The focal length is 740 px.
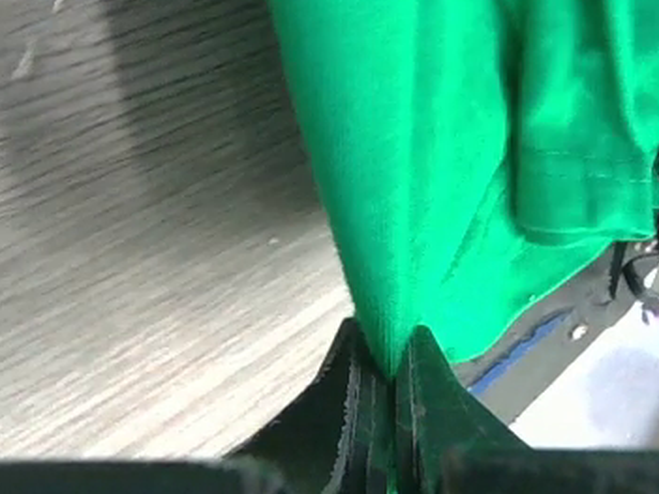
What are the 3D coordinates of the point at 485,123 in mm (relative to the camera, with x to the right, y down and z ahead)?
(41, -32, 190)

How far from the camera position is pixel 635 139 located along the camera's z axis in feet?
0.65

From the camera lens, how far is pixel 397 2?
138mm

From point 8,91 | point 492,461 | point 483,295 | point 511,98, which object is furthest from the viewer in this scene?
point 483,295

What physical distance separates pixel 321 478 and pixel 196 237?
0.319ft

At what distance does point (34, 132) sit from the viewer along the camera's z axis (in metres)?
0.13

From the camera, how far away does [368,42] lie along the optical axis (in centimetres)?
13.3

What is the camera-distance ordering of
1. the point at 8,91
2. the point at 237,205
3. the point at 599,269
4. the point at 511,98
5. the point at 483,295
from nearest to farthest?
the point at 8,91 < the point at 237,205 < the point at 511,98 < the point at 483,295 < the point at 599,269

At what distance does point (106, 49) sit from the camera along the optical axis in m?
0.13

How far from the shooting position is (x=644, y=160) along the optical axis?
8.00 inches

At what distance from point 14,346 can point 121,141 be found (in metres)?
0.04

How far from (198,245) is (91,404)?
0.132 feet

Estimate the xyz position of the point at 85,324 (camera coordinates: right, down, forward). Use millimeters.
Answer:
(-48, 15, 151)

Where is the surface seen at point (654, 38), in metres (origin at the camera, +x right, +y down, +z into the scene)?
(0.089, -0.057, 0.194)

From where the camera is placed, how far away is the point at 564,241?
0.21 m

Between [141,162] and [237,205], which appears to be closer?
[141,162]

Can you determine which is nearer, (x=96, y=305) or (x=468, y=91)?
(x=96, y=305)

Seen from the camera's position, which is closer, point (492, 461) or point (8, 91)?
point (492, 461)

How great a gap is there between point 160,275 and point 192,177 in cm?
2.2

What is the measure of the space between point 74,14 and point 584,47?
0.13 metres

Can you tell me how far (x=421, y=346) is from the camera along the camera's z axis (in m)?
0.12

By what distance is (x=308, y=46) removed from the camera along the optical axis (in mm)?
130

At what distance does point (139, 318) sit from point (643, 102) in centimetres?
14.4
